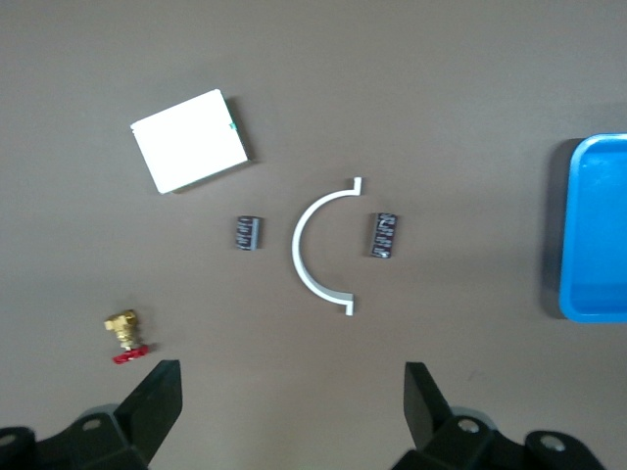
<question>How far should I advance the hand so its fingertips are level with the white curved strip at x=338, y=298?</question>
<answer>Roughly 38.9 centimetres.</answer>
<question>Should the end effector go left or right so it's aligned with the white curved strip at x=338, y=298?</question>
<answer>Right, I think.</answer>
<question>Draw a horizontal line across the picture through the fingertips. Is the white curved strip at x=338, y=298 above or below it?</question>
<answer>The white curved strip at x=338, y=298 appears above the fingertips in the picture.</answer>
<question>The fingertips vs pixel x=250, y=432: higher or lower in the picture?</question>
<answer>The fingertips are higher in the picture.</answer>
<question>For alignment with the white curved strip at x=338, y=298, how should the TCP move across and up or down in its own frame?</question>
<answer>It's 4.2 centimetres to the right and 5.8 centimetres down.</answer>
